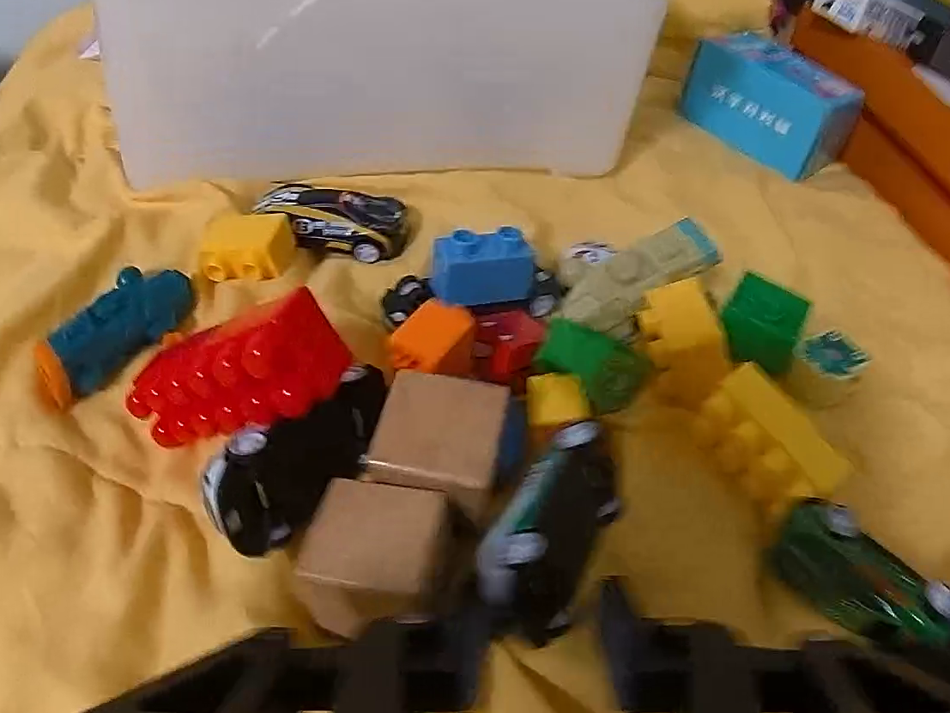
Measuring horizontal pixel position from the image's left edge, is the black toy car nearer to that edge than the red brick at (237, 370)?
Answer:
no
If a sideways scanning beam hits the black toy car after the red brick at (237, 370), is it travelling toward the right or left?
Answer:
right
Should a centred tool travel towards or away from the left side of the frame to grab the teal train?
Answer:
towards
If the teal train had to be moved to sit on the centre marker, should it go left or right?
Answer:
right
